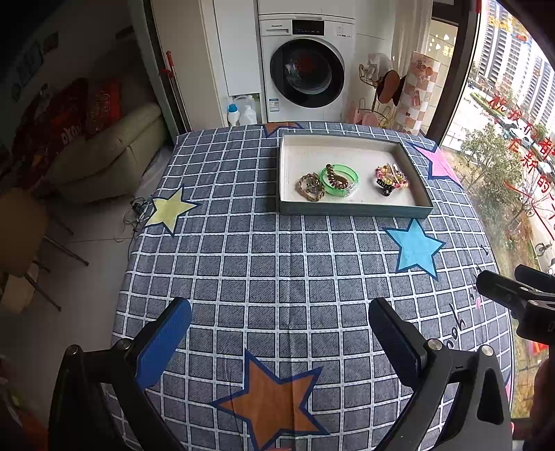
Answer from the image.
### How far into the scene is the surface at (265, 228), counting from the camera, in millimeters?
353 mm

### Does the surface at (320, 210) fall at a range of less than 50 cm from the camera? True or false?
True

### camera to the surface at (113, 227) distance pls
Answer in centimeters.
106.6 cm

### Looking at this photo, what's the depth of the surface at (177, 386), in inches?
8.8 in

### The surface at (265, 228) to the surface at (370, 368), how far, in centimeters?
26.9 cm

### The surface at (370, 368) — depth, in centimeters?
23.1 cm

